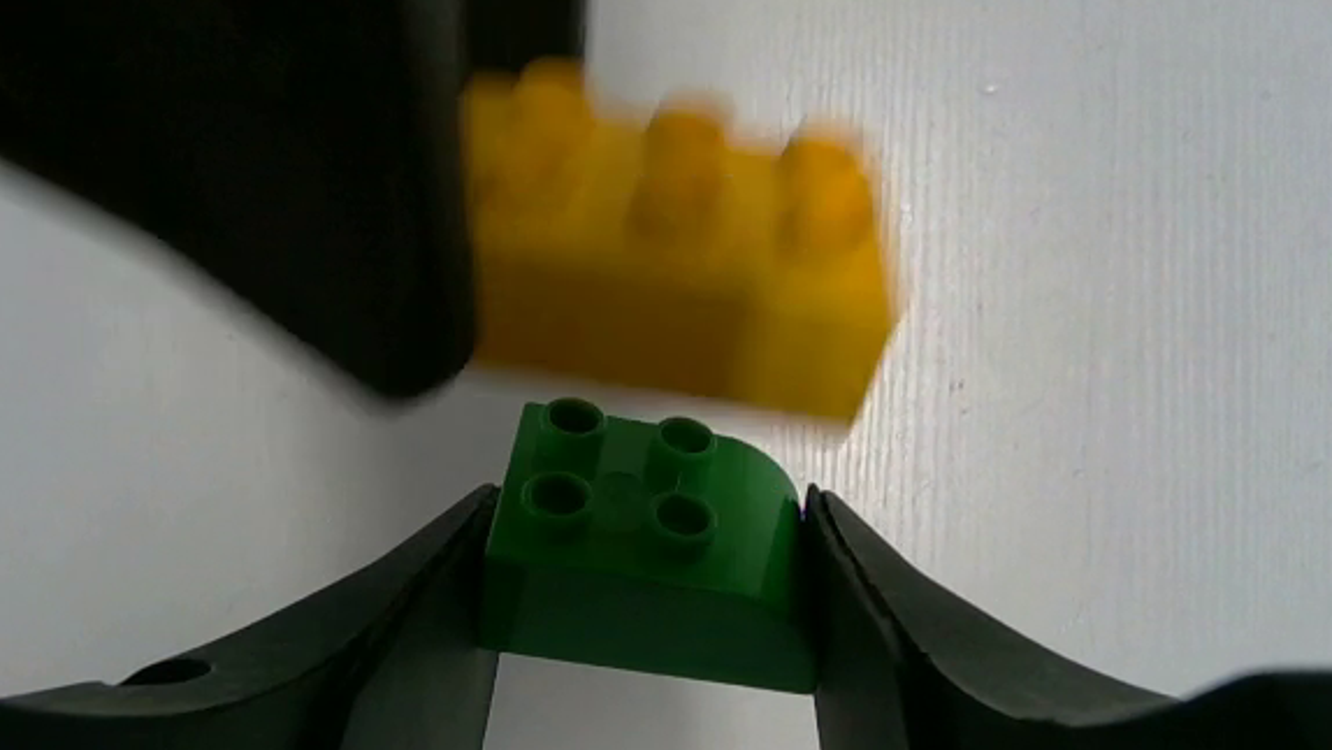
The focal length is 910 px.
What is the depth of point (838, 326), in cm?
9.8
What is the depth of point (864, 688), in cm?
10.3
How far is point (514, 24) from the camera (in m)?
0.109
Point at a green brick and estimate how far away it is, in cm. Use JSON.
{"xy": [639, 549], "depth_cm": 12.0}
